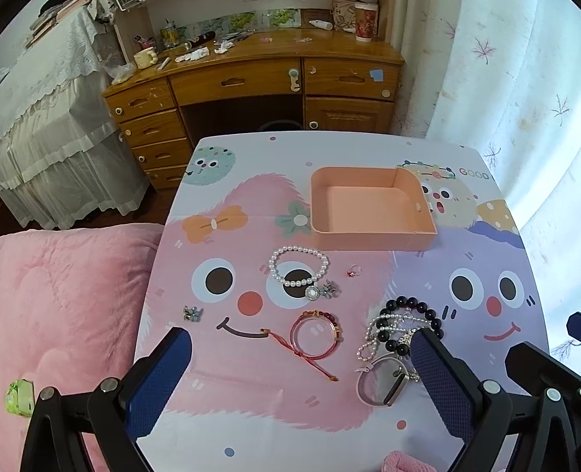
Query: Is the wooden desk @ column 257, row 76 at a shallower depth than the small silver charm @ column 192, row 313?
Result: nope
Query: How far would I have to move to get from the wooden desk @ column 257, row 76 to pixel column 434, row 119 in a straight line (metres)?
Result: Just about 0.590 m.
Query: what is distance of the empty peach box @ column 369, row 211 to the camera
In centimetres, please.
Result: 40.0 cm or so.
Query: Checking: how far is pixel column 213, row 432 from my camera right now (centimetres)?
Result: 24.1 cm from the camera.
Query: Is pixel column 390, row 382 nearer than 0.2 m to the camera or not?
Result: nope
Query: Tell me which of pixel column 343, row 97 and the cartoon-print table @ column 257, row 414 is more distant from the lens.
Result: Pixel column 343, row 97, it's more distant.
